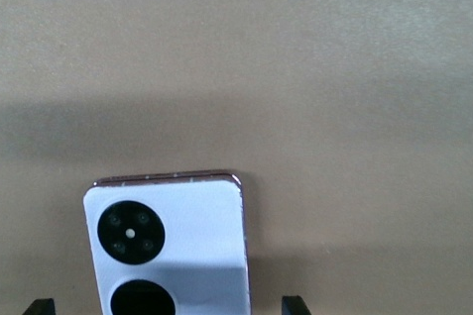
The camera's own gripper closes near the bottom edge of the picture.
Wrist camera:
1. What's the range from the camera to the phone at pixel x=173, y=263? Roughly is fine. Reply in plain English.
From the lens, the phone at pixel x=173, y=263 is about 18 centimeters away.
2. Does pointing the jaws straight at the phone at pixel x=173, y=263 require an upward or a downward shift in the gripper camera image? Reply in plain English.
For the jaws to point directly at the phone at pixel x=173, y=263, the camera frame direction is up.
